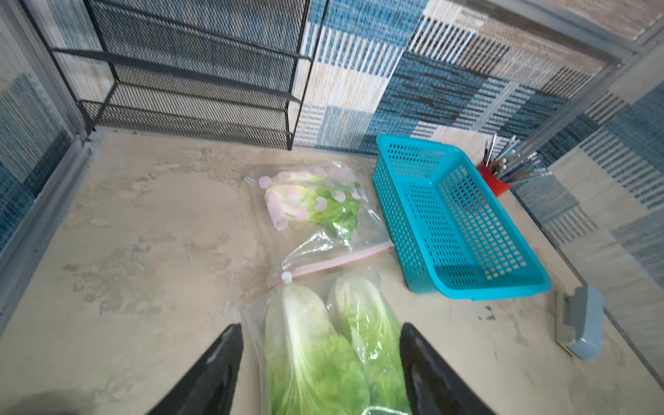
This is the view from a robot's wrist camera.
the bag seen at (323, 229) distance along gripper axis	280 mm
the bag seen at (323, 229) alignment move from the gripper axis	right: 5 mm / down: 137 mm
